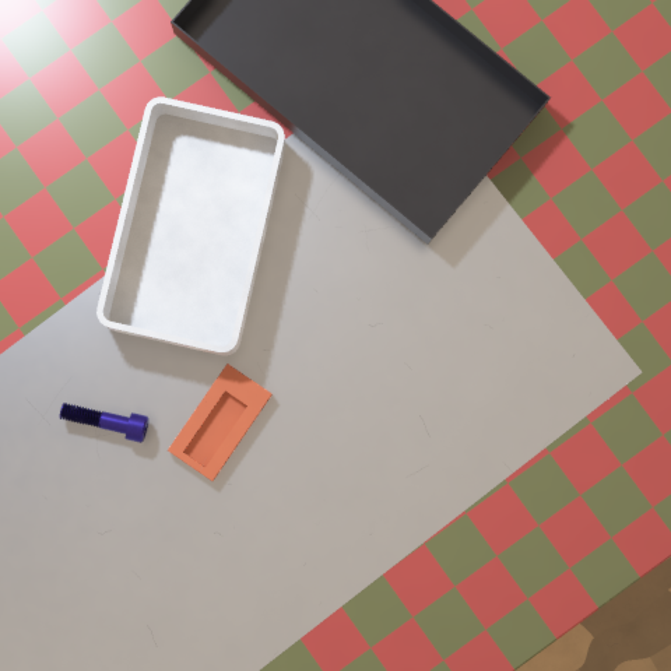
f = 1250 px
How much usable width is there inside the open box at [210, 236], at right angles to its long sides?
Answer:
about 0.116 meters
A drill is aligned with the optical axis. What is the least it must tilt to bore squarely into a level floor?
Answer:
about 5°
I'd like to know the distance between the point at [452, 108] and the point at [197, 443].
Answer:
about 0.388 meters
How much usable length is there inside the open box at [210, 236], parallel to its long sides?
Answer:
about 0.201 meters
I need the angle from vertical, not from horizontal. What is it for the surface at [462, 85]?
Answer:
about 90°
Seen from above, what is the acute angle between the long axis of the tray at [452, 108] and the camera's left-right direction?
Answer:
about 40°
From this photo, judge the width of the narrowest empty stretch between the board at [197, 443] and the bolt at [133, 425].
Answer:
about 0.023 meters
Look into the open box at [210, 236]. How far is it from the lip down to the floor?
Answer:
about 0.038 meters
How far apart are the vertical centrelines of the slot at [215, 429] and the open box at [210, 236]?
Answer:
about 0.182 meters
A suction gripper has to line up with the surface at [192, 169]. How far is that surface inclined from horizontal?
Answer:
about 0°
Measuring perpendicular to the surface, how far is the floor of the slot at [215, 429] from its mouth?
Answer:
about 0.007 meters
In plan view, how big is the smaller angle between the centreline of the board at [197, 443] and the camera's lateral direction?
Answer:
about 56°
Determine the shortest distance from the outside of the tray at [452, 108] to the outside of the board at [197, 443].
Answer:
about 0.197 meters
